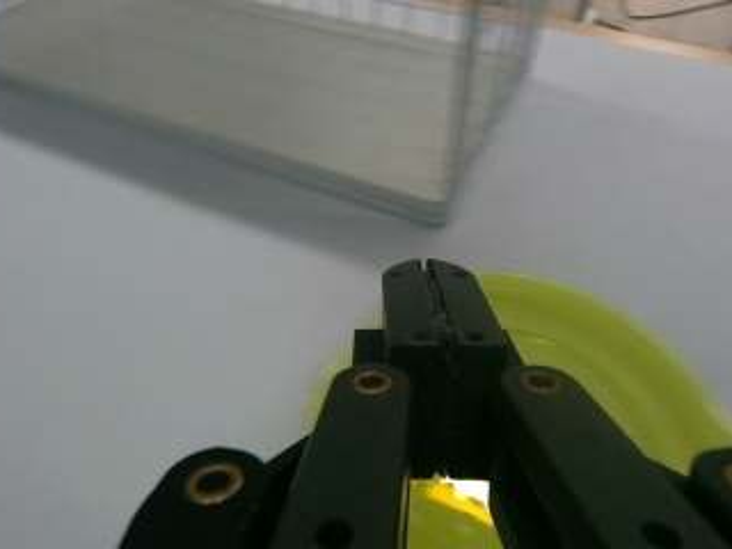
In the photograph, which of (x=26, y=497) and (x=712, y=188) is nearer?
(x=26, y=497)

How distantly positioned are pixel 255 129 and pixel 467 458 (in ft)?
0.819

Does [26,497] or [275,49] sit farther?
[275,49]

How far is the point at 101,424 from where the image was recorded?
0.203 meters

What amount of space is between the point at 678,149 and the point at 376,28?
213 mm

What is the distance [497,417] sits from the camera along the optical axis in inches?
2.90

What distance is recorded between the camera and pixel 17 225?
27.4cm

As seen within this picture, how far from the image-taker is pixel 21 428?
0.672 ft

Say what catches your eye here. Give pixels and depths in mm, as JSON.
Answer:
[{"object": "yellow-green plate", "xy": [605, 353], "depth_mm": 204}]

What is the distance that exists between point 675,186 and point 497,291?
0.129 metres

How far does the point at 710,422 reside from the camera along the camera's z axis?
18.4 cm

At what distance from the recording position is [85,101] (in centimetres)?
31.9

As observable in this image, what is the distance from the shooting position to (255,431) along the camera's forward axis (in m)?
0.196

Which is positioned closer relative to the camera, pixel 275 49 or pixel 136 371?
pixel 136 371

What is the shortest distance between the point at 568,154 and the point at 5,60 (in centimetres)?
38.0

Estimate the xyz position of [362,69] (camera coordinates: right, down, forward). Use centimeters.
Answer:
(-0.2, -13.2, 32.1)

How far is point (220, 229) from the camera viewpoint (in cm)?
26.1

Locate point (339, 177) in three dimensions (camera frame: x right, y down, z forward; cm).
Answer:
(-1.4, -5.1, 26.3)
